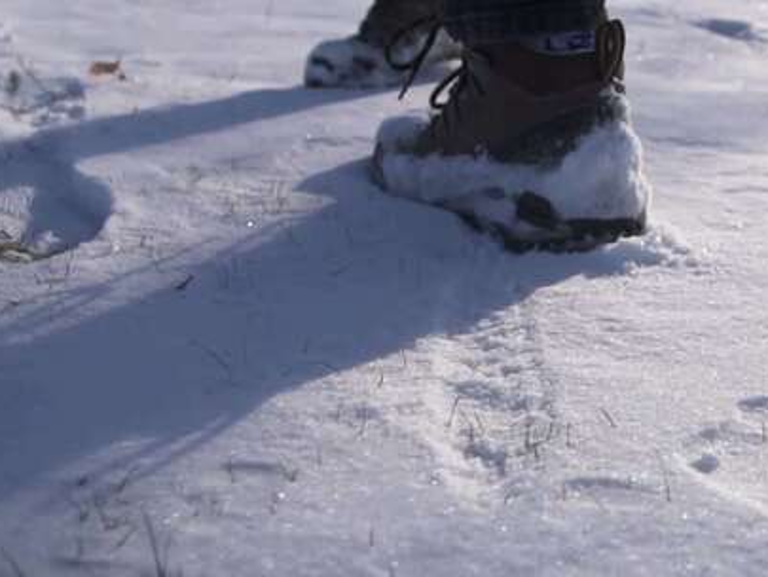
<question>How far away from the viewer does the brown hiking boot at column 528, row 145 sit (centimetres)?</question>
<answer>177.5 cm.</answer>
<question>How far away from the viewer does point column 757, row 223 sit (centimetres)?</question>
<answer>184.1 cm.</answer>
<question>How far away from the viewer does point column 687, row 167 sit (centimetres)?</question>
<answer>203.3 cm.</answer>
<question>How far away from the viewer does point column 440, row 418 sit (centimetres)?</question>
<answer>143.1 cm.</answer>
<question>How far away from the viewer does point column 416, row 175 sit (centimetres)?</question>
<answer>185.8 cm.</answer>
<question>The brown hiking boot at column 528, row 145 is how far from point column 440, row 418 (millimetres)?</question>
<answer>436 mm.</answer>
